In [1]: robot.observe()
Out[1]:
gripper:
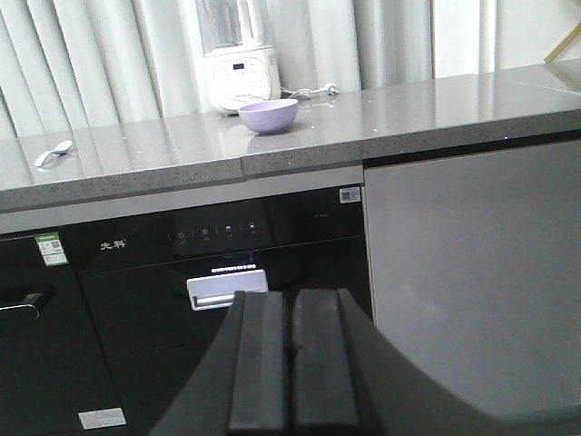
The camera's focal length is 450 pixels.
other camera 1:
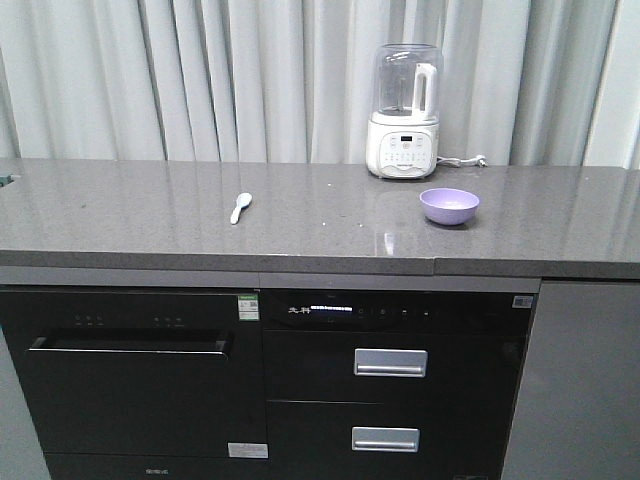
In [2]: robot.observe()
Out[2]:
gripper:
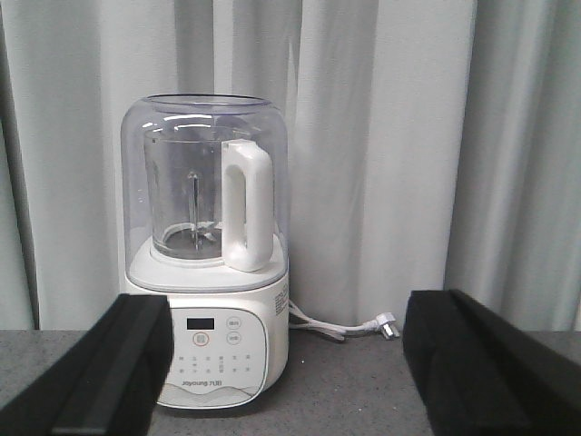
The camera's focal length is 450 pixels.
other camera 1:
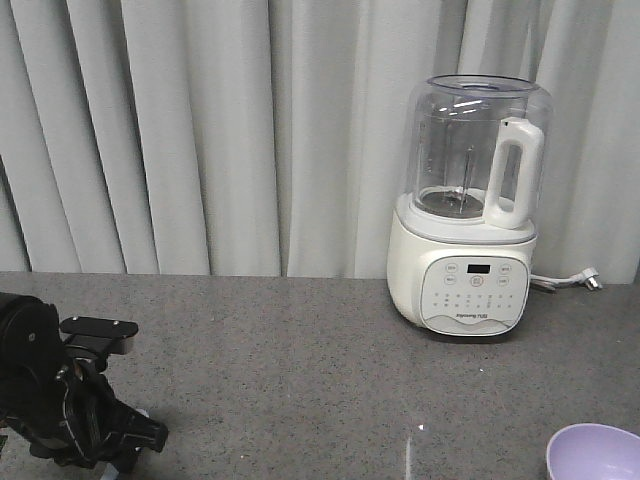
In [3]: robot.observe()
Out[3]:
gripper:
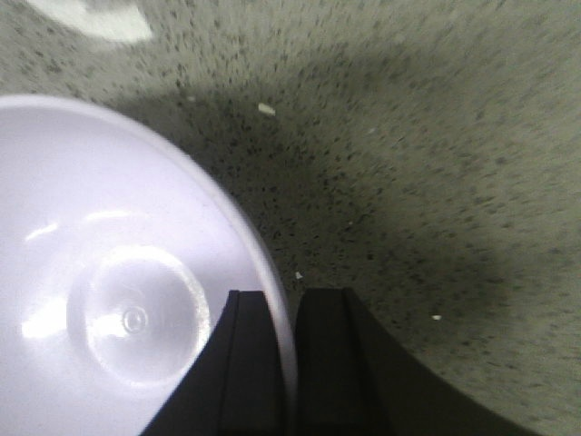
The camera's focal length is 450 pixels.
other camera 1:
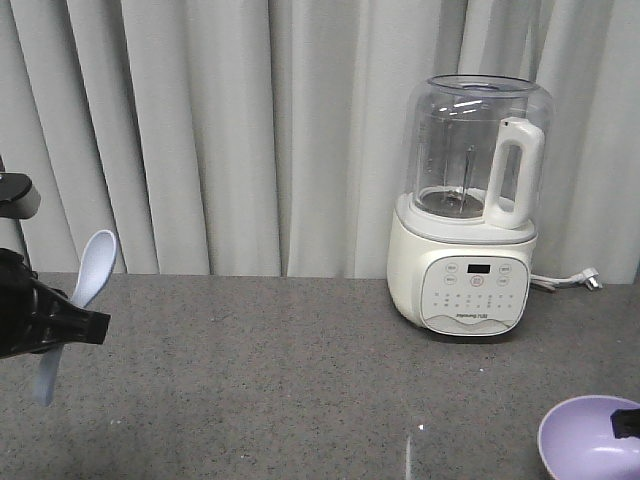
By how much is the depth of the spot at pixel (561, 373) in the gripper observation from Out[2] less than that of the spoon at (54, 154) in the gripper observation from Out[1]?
97.5 cm.

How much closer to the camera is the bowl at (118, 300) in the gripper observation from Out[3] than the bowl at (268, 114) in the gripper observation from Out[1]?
77.6 cm.

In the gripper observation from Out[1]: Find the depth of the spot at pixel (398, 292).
About 94.6 cm.

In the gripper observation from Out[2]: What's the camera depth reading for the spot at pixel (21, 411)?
About 7.0 cm.

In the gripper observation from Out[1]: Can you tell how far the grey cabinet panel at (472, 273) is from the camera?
About 93.7 cm.

